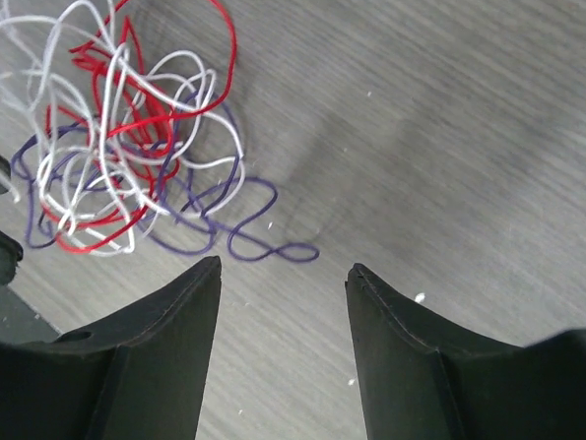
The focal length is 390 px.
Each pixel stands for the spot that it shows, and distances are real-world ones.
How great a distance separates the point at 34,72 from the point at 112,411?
22.7 centimetres

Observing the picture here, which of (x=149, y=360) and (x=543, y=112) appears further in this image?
(x=543, y=112)

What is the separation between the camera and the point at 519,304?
16.7cm

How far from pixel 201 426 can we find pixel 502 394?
9.71 inches

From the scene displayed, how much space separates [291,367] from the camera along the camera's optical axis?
0.704 feet

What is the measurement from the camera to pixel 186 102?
0.192 meters

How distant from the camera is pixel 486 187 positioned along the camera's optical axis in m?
0.160

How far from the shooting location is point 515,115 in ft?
0.491

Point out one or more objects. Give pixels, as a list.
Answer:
- cables (120, 155)

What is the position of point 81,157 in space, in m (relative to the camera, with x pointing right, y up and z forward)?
(-0.123, 0.036, 0.222)

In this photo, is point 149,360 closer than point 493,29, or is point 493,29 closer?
point 149,360

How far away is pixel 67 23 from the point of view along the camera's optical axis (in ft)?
0.669

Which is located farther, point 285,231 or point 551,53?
point 285,231

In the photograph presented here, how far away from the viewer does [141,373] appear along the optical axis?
0.072 meters

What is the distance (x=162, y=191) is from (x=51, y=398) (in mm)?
168

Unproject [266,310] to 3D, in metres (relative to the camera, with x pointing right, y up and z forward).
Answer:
(-0.015, -0.049, 0.210)

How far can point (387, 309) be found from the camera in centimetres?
9.6
